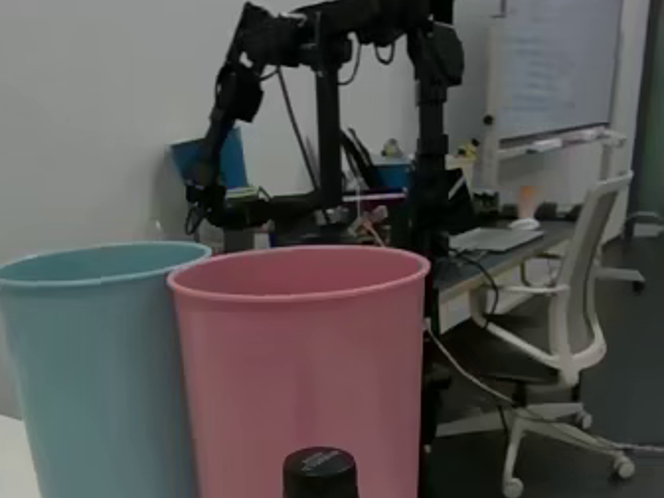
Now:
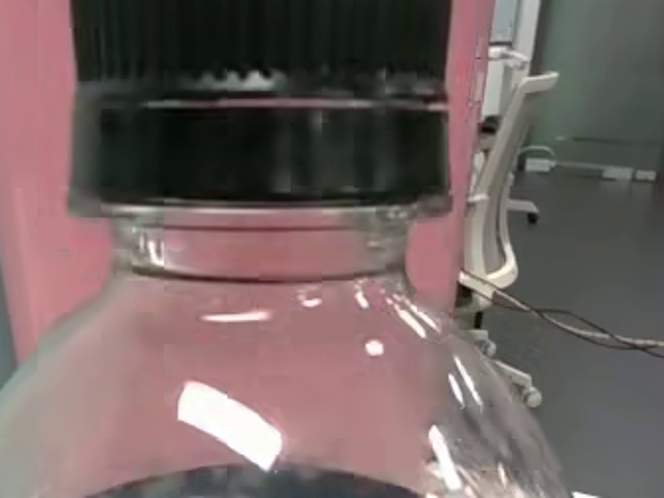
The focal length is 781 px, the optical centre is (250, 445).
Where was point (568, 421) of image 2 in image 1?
[659, 490]
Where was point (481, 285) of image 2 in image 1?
[566, 365]
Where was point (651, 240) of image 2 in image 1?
out of view
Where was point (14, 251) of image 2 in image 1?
[202, 443]
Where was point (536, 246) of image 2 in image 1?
[640, 315]
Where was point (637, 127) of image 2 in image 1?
out of view
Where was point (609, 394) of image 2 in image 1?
out of view
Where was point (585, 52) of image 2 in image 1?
out of view
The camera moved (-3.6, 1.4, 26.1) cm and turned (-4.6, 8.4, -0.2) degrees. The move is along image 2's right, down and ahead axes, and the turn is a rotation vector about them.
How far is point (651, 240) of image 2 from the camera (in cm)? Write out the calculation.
Same point in image 1: out of view, so can't triangulate
Estimated depth: about 413.9 cm
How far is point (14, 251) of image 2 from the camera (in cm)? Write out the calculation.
Same point in image 1: (202, 443)
Lens distortion: small
Without the rotation = (202, 443) rotated by (4.6, -8.4, 0.2) degrees = (85, 379)
Disparity in y = 379 - 251 = 128 px
Pixels from centre = 379 - 445 = -66 px
Depth = (focal length * move down - pixels from centre * move ahead) / disparity = (781 * 1.4 - (-66) * 26.1) / 128 = (1093.4 - (-1722.6)) / 128 = 2816 / 128 = 22.0 cm
